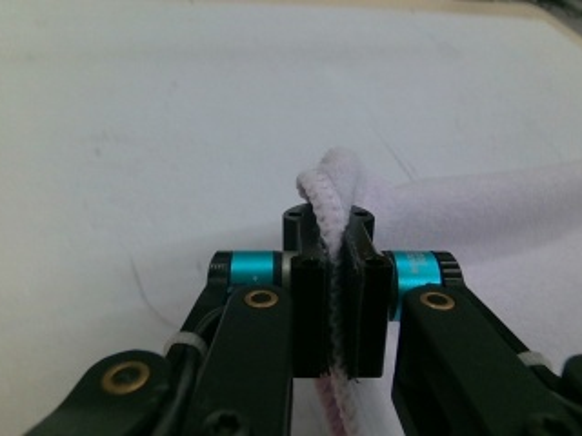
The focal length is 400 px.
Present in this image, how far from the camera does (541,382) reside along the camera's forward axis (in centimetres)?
5.3

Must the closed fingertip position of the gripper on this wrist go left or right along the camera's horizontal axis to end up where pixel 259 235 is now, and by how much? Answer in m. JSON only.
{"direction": "left", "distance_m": 0.022}

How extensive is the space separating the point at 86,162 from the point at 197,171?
0.152 feet

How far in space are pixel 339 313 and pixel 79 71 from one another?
0.617 ft

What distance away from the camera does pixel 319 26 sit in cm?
29.4

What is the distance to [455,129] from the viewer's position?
25.5 centimetres

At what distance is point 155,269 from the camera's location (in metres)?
0.14

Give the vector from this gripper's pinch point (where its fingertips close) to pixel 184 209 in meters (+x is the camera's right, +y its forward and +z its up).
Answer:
(-0.052, 0.050, 0.011)

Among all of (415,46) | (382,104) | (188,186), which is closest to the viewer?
(188,186)

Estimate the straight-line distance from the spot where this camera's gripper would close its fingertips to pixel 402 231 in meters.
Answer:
0.08

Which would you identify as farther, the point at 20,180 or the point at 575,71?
the point at 575,71

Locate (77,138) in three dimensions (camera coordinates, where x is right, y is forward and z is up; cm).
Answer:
(-9.4, 17.2, 3.5)

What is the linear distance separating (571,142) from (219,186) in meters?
0.26

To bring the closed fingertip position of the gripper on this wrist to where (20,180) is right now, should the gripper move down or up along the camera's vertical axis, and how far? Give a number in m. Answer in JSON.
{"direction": "up", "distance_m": 0.022}

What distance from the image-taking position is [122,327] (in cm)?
12.9

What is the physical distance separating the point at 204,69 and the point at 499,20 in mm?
336

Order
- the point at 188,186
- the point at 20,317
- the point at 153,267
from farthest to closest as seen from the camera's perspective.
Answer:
the point at 188,186 > the point at 153,267 > the point at 20,317

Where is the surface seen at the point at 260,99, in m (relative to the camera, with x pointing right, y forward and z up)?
(-0.017, 0.222, 0.067)

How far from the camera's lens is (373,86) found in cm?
26.1

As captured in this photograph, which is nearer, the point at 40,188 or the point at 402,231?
the point at 40,188

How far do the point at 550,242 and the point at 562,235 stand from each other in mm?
12

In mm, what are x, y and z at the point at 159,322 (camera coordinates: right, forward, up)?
(-45, 134, -36)

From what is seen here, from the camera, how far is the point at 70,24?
22.0cm

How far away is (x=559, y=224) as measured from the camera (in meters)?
0.21

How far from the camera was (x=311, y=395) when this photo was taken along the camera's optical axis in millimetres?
119

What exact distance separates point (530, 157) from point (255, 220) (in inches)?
7.75

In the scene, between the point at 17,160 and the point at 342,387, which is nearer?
the point at 342,387
